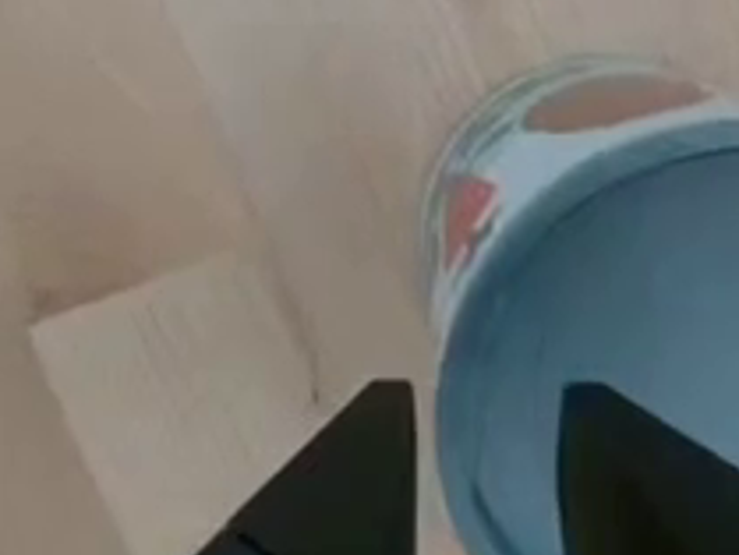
Taking the spot at (277, 510) as the reference, the can seen at (733, 348) is farther away by 5.1 centimetres.
In camera coordinates, the spot at (648, 539) has a depth of 8.1 centimetres.
Measured from the camera, the spot at (259, 22) sits behind the spot at (602, 535) by 10.2 centimetres.
The scene depth at the spot at (723, 348) is 12.9 centimetres.
From the camera's viewpoint, the farther of the spot at (730, 298) and the spot at (337, 68) is the spot at (337, 68).
Measured point to point, the spot at (723, 348) and the spot at (337, 68) are 9.1 centimetres apart.
